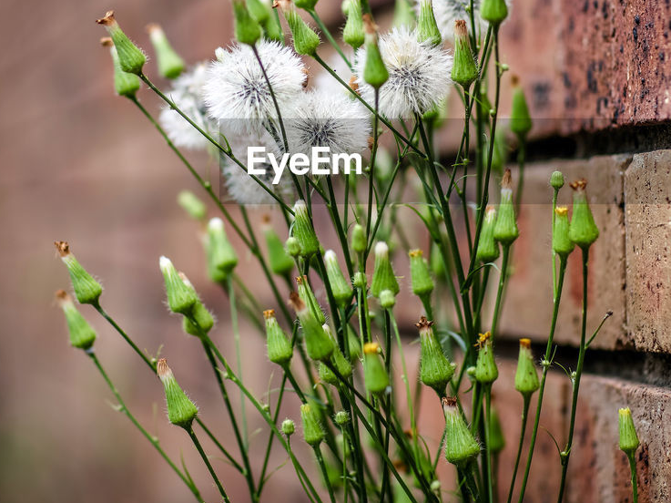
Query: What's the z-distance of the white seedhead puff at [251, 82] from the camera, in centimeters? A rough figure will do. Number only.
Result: 33
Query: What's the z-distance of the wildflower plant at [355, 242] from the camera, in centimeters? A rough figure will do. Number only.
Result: 34
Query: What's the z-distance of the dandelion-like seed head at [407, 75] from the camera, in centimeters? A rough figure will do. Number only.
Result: 33
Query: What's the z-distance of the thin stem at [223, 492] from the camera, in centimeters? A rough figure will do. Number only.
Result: 34
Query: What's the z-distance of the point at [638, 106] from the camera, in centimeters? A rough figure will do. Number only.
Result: 36
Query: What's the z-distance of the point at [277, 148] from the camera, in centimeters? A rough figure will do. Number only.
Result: 34
